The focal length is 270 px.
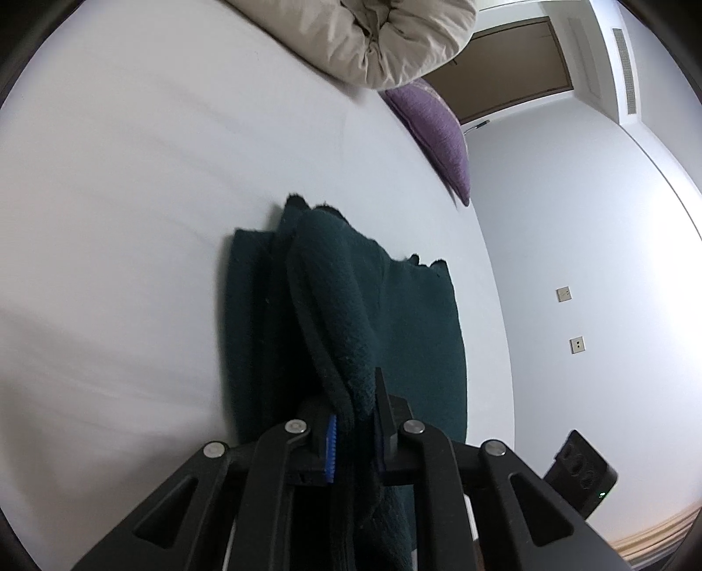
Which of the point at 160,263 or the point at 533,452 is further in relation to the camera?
the point at 533,452

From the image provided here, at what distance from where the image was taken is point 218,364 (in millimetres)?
115

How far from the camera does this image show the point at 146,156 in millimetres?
98

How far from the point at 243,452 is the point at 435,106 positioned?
79.1 centimetres

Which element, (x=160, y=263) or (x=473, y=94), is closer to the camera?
(x=160, y=263)

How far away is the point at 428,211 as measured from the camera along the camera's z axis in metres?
0.47

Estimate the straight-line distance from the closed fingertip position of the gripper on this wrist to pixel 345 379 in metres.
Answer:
0.03

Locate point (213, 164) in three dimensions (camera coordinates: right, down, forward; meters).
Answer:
(-0.086, -0.087, 0.135)

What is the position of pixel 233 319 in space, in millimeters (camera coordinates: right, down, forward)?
(-58, 7, 123)

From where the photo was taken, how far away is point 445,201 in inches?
25.03

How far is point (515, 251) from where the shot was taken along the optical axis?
4.931ft

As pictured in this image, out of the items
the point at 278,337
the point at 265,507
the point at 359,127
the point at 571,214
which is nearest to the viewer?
the point at 265,507

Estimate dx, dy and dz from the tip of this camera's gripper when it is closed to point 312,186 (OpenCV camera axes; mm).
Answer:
(-33, -134, 79)

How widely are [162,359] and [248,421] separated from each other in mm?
50

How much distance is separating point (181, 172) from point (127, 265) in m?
0.06

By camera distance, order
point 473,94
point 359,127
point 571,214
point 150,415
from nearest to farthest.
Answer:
point 150,415, point 359,127, point 571,214, point 473,94

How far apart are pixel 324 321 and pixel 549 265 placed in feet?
5.73

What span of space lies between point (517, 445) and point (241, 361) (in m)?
1.58

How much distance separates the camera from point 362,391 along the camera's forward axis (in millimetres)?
103

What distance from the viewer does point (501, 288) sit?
1.50 metres

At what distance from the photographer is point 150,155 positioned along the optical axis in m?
0.10

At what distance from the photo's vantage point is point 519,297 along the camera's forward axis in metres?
1.41

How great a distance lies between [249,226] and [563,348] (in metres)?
1.61

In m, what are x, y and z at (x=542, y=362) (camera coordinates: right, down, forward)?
(1.061, 0.317, 1.208)

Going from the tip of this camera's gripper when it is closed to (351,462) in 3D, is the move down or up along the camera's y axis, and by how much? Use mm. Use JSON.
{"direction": "down", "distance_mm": 24}

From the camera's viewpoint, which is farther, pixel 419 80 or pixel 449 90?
pixel 449 90

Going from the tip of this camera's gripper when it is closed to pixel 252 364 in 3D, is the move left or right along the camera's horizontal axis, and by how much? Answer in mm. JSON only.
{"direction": "left", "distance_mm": 48}
